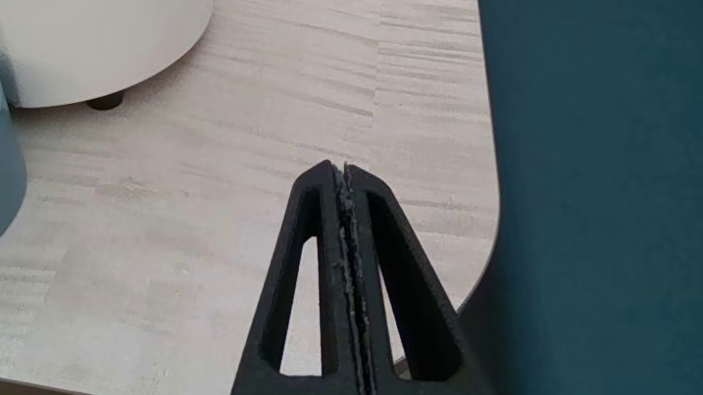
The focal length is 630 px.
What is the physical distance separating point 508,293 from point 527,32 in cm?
42.5

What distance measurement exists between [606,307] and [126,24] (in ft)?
1.537

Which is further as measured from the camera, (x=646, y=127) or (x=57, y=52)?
(x=646, y=127)

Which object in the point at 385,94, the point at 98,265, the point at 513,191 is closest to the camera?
the point at 98,265

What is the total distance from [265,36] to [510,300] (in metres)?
0.325

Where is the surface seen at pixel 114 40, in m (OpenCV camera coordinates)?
(-0.115, -0.076, 0.297)

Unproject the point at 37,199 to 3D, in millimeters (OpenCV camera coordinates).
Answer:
(-146, 1, 278)

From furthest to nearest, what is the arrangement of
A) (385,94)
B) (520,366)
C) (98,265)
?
1. (520,366)
2. (385,94)
3. (98,265)

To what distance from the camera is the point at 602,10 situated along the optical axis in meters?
0.920

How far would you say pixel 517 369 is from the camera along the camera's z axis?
525 millimetres

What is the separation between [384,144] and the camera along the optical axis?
335 mm

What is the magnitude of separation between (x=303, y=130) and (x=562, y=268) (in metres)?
0.356

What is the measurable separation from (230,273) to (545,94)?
59.8cm

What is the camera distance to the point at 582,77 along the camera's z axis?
80.7 cm

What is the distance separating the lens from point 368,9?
0.420 meters

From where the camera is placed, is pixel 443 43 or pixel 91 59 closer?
pixel 91 59

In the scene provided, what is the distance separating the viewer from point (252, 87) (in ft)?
1.155

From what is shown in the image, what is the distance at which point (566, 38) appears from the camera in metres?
0.860

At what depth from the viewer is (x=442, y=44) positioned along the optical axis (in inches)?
15.95

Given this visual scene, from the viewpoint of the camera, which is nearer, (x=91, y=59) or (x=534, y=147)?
(x=91, y=59)

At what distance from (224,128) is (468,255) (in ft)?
0.455

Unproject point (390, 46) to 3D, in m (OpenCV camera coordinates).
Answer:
(0.023, -0.093, 0.396)

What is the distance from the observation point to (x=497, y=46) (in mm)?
840
